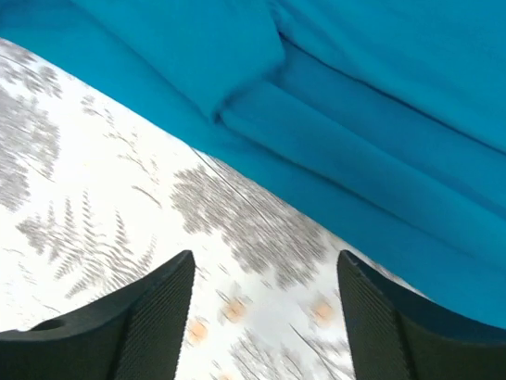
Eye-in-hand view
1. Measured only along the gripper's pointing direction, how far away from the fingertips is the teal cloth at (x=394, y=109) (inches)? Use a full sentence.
Counting only the direction the gripper points, the teal cloth at (x=394, y=109) is ahead of the jaw tips by 3.8 in.
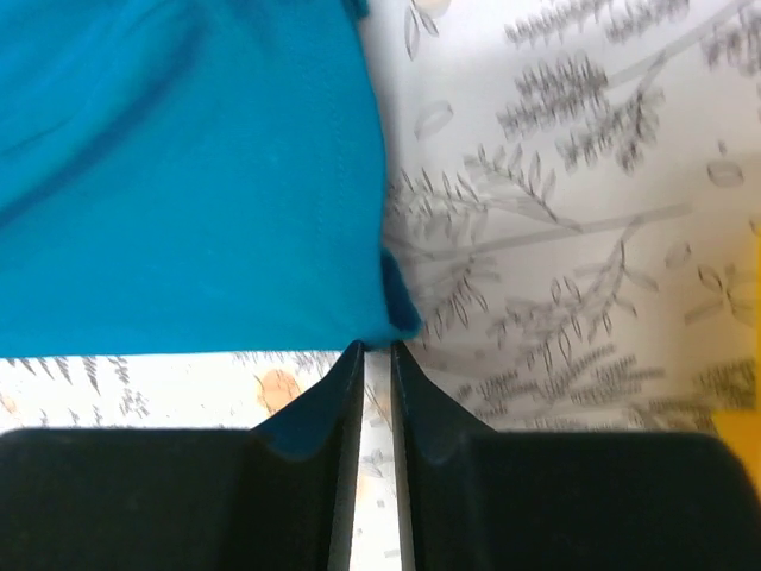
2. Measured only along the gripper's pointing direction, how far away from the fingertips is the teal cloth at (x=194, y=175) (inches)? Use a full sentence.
Counting only the direction the gripper points, the teal cloth at (x=194, y=175) is ahead of the jaw tips by 1.9 in.
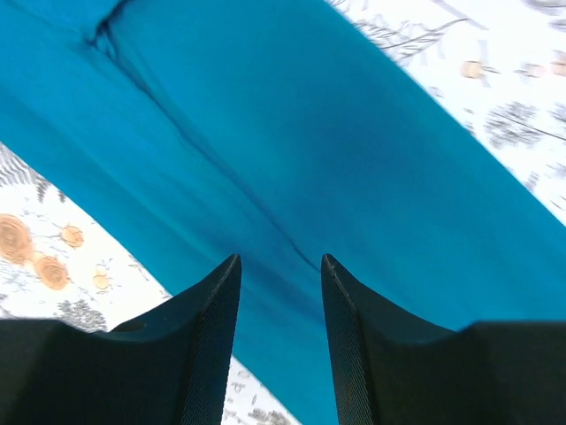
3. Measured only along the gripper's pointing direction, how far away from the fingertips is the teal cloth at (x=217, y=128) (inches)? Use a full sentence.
Counting only the direction the gripper points, the teal cloth at (x=217, y=128) is ahead of the jaw tips by 3.6 in.
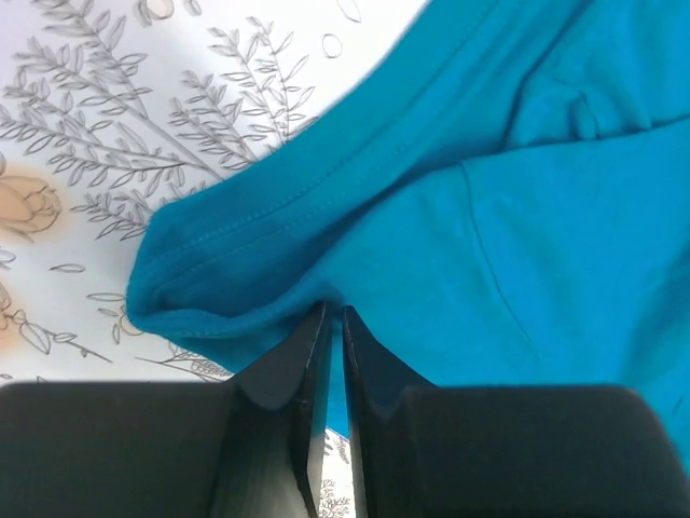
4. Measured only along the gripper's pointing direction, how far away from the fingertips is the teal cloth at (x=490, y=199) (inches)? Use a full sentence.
Counting only the direction the gripper points, the teal cloth at (x=490, y=199) is ahead of the jaw tips by 1.1 in.
